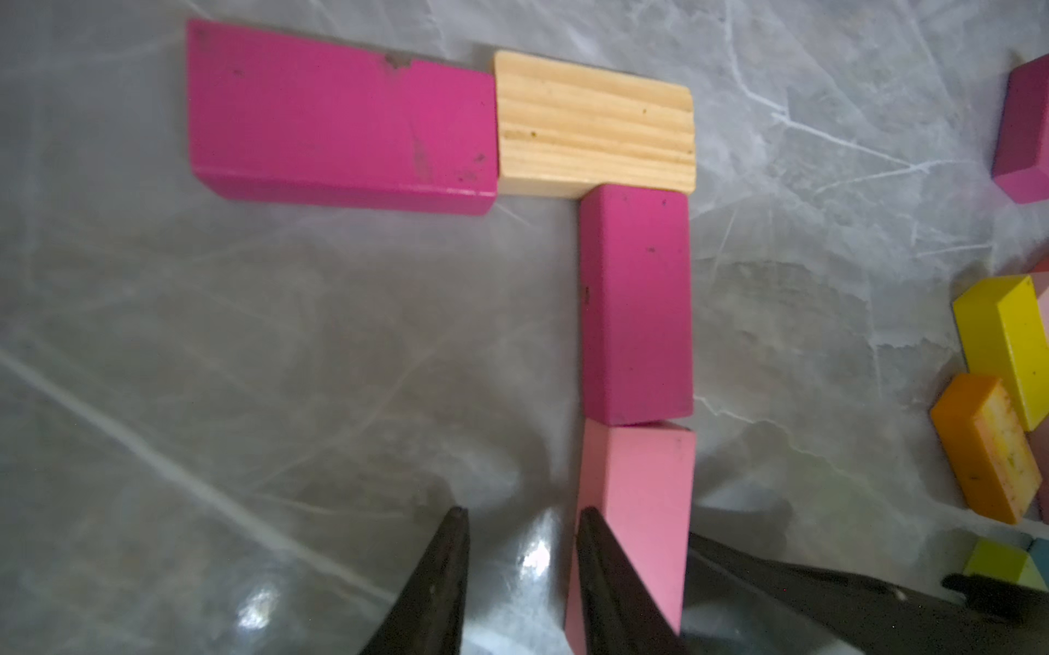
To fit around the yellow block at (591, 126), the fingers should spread 2.9 centimetres.
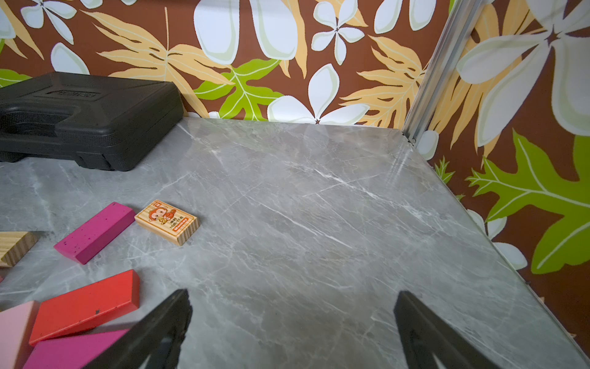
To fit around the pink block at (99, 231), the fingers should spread 3.2 centimetres.
